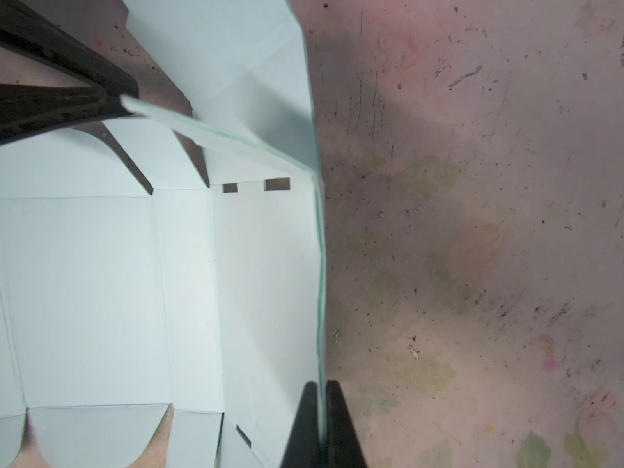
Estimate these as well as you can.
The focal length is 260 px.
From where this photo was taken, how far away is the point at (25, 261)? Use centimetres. 17.9
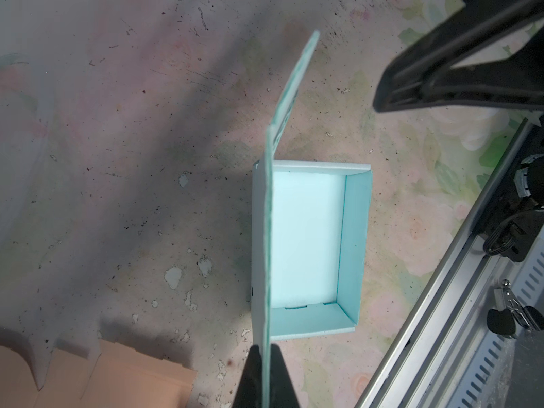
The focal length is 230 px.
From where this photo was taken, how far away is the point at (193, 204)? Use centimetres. 25.8
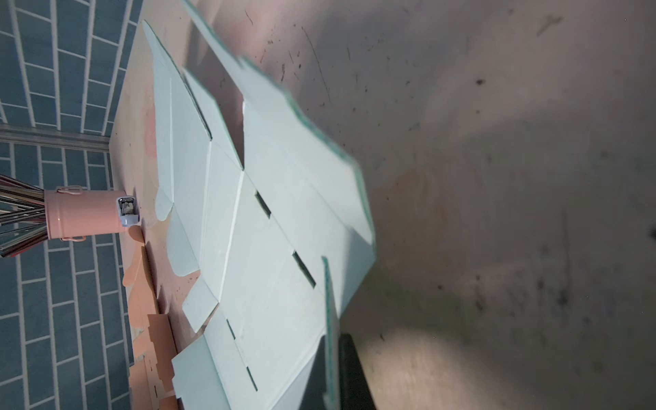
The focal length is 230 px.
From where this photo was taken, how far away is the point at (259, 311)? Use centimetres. 16.4
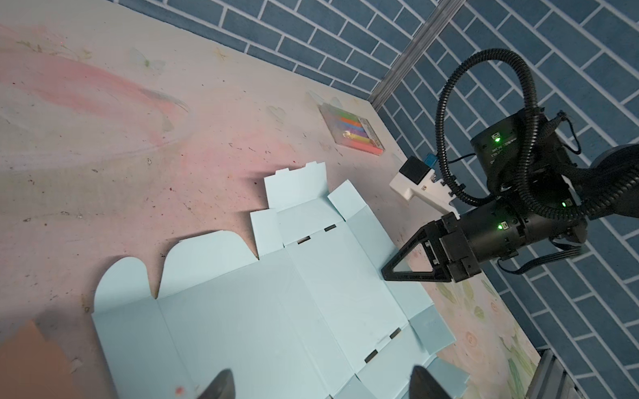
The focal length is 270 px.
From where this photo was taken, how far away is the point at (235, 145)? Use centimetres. 38.0
